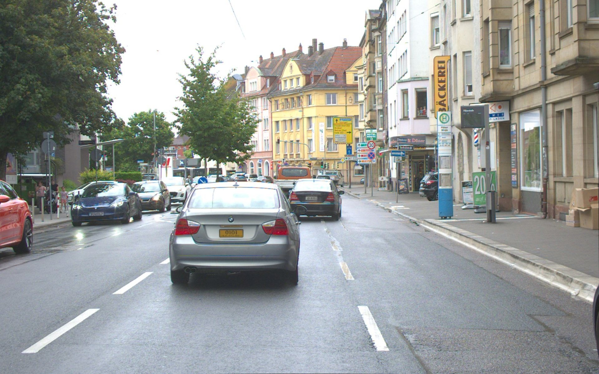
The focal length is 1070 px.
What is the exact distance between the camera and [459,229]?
2773 cm

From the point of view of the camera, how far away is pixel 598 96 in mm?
27034

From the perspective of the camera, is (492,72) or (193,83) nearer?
(492,72)

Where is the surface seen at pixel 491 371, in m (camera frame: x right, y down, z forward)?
(1.57, 1.51, 8.62)

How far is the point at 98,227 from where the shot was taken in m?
36.7

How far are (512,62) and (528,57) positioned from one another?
311 cm

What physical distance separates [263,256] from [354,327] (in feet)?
9.18

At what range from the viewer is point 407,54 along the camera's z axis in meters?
79.2

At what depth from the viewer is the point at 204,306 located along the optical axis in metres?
12.3

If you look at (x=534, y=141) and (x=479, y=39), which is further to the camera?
(x=479, y=39)

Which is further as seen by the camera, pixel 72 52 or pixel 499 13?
pixel 72 52

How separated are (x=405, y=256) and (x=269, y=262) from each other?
698 cm

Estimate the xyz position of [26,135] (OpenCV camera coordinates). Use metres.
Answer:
(-11.56, -2.04, 45.64)

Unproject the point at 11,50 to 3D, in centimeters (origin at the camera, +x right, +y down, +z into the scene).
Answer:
(-1155, -531, 4320)

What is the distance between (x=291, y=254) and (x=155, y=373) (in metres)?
5.46

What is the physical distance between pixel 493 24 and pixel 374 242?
1676cm

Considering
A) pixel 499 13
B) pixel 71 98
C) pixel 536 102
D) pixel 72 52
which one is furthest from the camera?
pixel 71 98

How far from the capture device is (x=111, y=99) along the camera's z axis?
4557 cm

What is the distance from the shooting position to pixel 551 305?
13094 mm

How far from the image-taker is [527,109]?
116 ft

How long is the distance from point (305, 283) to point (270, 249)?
40.1 inches

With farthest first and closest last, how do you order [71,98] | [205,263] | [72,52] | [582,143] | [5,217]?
[71,98]
[72,52]
[582,143]
[5,217]
[205,263]

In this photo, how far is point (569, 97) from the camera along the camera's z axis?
29532 mm
